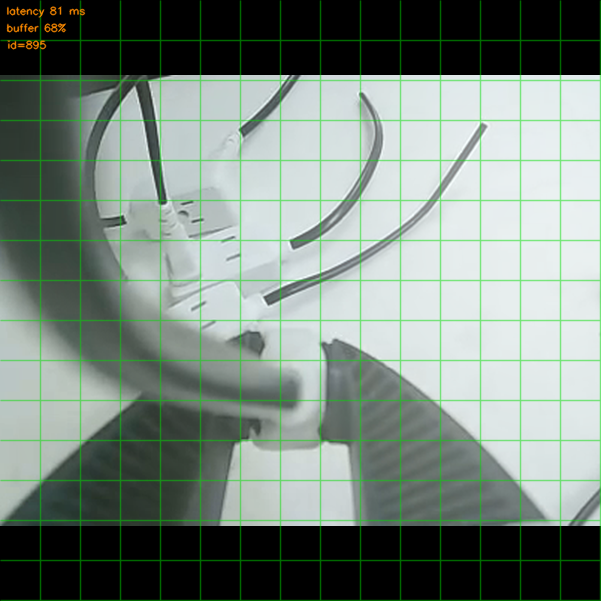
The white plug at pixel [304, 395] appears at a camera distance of 11.9 cm.
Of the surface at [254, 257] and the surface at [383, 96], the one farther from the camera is the surface at [383, 96].
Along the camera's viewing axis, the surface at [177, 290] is 29.4 cm out.
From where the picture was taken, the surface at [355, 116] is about 35.8 cm away.
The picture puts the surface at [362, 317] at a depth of 28.5 cm.
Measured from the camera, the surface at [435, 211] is 30.7 cm away.
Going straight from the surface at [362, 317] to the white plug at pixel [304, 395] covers 16.8 cm.
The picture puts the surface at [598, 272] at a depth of 26.9 cm.
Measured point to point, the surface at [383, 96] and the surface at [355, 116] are 1.9 cm apart.
